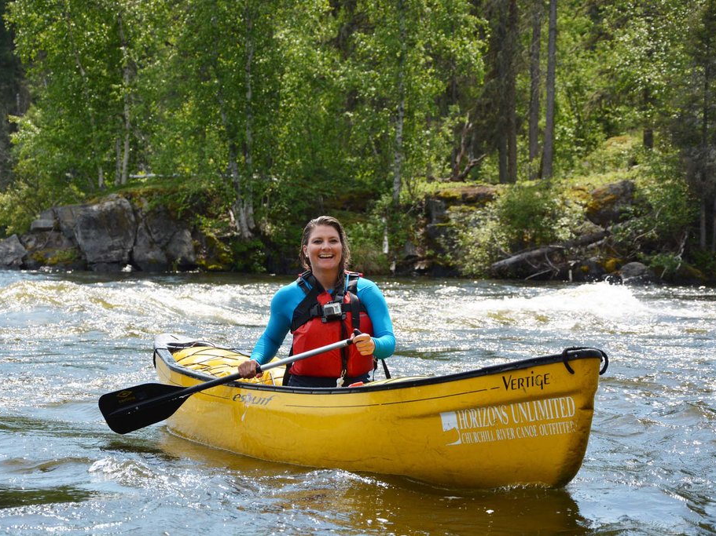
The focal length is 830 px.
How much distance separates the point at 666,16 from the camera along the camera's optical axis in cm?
2146

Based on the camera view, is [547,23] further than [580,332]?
Yes

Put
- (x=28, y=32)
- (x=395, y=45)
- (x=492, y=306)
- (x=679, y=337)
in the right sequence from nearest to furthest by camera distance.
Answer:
(x=679, y=337), (x=492, y=306), (x=395, y=45), (x=28, y=32)

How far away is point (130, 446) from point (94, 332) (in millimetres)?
4762

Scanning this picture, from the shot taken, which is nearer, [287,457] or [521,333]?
[287,457]

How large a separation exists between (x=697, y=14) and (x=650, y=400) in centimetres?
1262

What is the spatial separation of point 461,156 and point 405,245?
674cm

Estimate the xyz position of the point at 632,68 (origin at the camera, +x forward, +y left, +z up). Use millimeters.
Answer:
(20557, -6792, 4944)

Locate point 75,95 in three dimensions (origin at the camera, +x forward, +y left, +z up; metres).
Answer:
(23.87, 8.17, 5.01)

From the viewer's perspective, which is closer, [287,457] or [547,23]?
[287,457]

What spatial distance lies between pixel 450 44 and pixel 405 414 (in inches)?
665

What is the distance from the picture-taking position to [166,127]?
2182cm

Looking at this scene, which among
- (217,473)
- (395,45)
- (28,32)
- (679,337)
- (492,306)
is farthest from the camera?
(28,32)

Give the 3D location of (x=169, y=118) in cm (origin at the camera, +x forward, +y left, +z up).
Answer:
(2112, 483, 384)

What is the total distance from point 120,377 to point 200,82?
45.2 feet

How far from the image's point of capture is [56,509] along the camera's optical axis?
3.99 metres

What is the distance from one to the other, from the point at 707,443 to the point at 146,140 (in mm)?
22053

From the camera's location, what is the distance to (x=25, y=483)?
14.7 ft

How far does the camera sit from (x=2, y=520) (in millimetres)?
3801

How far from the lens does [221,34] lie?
20.0 m

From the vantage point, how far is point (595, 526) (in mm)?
3889

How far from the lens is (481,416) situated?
412 centimetres

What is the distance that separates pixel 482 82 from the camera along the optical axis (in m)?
22.3
